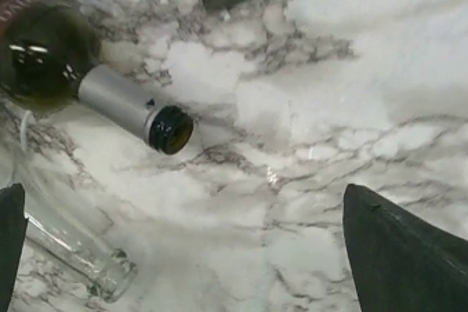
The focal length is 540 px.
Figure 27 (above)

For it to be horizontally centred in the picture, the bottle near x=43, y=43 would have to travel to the right.
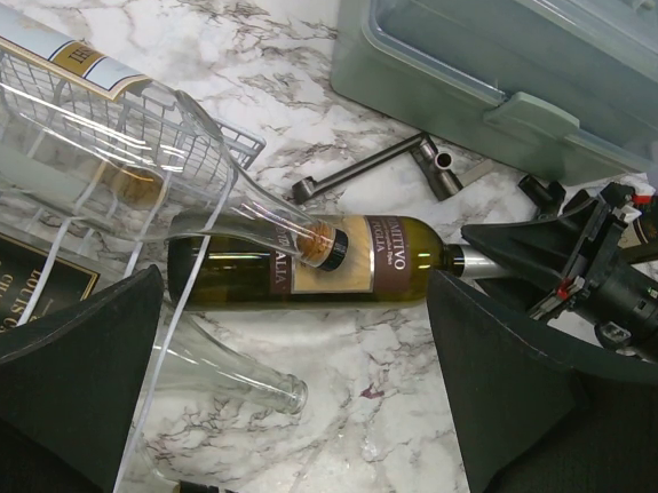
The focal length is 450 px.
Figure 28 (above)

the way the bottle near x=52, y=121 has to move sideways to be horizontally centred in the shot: right.
